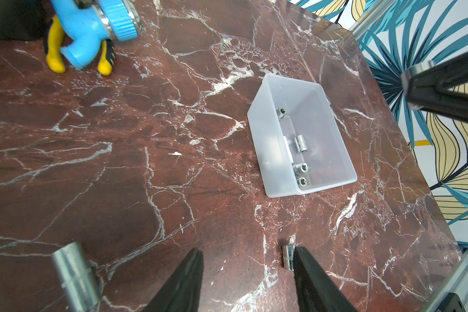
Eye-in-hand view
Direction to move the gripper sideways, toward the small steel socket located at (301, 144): right.
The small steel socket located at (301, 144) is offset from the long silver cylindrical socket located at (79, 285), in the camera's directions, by 21 cm to the right, 11 cm up and 16 cm forward.
